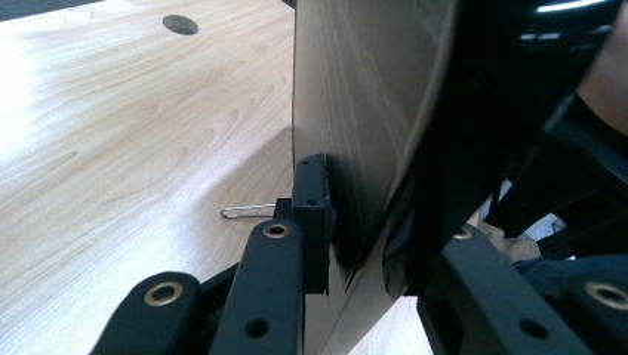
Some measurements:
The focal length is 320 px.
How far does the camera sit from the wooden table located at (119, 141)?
316 millimeters

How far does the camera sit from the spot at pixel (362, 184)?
72 millimeters

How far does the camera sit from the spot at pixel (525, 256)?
482 millimeters

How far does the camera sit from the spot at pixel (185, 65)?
416 millimeters

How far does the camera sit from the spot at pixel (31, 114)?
298 millimeters

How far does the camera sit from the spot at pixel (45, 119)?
300 millimeters

